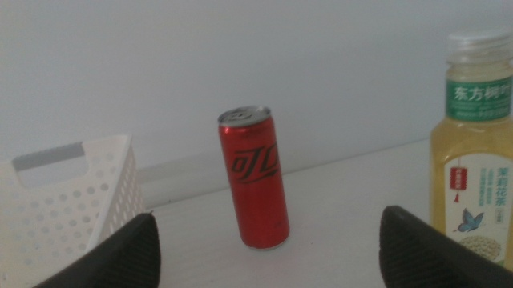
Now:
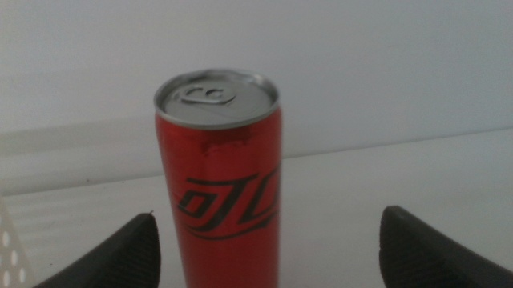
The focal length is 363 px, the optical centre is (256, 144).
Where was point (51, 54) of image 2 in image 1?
[147, 118]
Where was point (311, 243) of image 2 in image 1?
[314, 211]
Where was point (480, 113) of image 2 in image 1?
[427, 123]
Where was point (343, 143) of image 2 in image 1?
[334, 156]
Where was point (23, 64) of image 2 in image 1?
[132, 126]
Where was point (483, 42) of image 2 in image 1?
[412, 76]
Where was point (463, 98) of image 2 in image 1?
[411, 115]
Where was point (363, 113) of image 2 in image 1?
[342, 133]
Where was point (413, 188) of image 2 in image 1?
[383, 176]
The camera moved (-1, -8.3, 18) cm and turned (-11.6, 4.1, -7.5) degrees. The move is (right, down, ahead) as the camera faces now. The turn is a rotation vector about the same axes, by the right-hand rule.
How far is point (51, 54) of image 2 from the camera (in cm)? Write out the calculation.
Match in image 1: (147, 118)
Lens distortion: small
Without the rotation = (147, 118) rotated by (11.6, -4.1, 7.5) degrees = (123, 24)
Disparity in x = 123 - 51 = 72 px
Pixels from centre = 123 - 256 = -133 px
Depth = (focal length * move right - pixels from centre * move ahead) / disparity = (363 * (-1) - (-133) * 18) / 72 = (-363 - (-2394)) / 72 = 2031 / 72 = 28.2 cm
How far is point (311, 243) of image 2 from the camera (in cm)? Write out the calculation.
Match in image 1: (314, 211)
Lens distortion: small
Without the rotation = (314, 211) rotated by (11.6, -4.1, 7.5) degrees = (283, 142)
Disparity in y = 142 - 243 = -101 px
Pixels from centre = 142 - 144 = -2 px
Depth = (focal length * move down - pixels from centre * move ahead) / disparity = (363 * (-8.3) - (-2) * 18) / (-101) = (-3012.9 - (-36)) / (-101) = -2976.9 / (-101) = 29.5 cm
